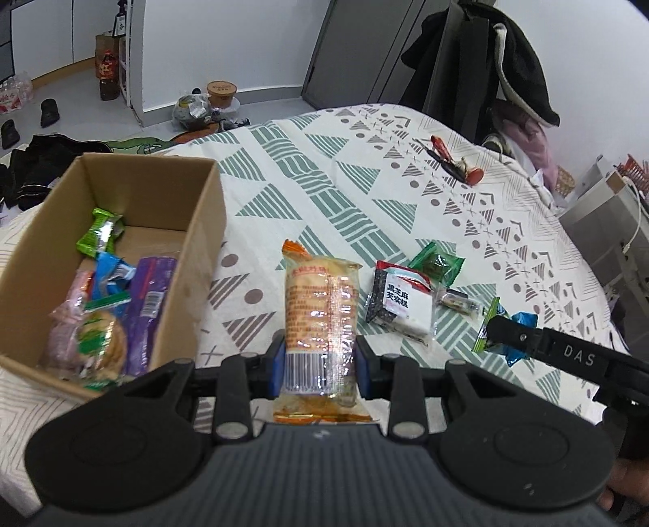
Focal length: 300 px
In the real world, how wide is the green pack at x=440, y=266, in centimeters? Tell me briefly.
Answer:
3.6 cm wide.
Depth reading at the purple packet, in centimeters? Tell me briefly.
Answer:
Around 21.9 cm.
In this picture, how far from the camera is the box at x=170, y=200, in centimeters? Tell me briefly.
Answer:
About 25.8 cm.
